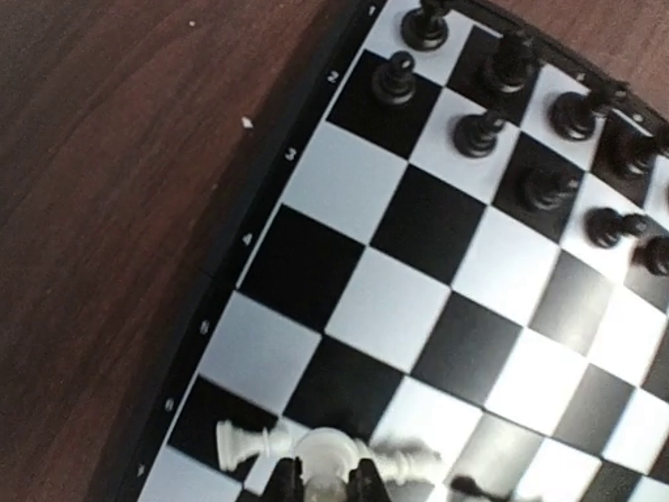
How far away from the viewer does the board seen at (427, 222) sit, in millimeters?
Depth: 145 millimeters.
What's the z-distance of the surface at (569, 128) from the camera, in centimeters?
Roughly 14.0 centimeters.
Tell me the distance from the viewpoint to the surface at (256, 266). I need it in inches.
Its depth is about 5.6 inches.
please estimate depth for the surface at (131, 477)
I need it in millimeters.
140 millimeters from the camera.
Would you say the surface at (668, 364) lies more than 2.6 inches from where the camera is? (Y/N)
Y
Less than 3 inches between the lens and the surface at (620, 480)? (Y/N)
N
